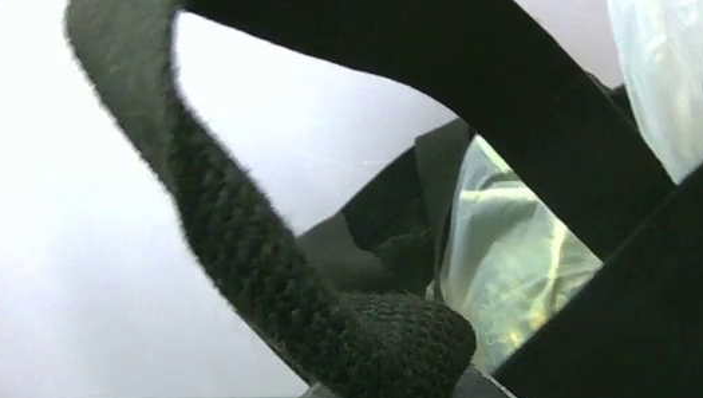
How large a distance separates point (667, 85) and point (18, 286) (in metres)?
0.456

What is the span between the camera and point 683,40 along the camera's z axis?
0.546 feet

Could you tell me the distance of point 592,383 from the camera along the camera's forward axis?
0.600 ft

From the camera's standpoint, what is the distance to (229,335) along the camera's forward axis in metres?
0.477

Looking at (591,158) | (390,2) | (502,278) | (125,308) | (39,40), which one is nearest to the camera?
(390,2)

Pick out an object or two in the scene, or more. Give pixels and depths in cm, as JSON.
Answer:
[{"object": "plastic bag", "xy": [510, 255], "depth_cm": 27.4}, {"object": "black strap handle", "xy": [244, 227], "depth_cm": 6.5}]

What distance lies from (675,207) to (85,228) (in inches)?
15.68

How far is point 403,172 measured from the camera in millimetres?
385

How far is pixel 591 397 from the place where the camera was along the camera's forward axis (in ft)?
0.605

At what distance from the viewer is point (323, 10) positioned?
0.123 metres

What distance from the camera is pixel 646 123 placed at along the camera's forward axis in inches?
6.85

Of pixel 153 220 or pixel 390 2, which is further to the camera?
pixel 153 220

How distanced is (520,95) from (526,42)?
0.015 meters

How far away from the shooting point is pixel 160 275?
0.455m

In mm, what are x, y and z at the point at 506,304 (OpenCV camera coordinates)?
(74, 50, 267)

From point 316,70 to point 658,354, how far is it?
0.297 m

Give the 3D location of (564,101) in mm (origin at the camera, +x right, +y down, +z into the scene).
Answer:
(58, -27, 154)
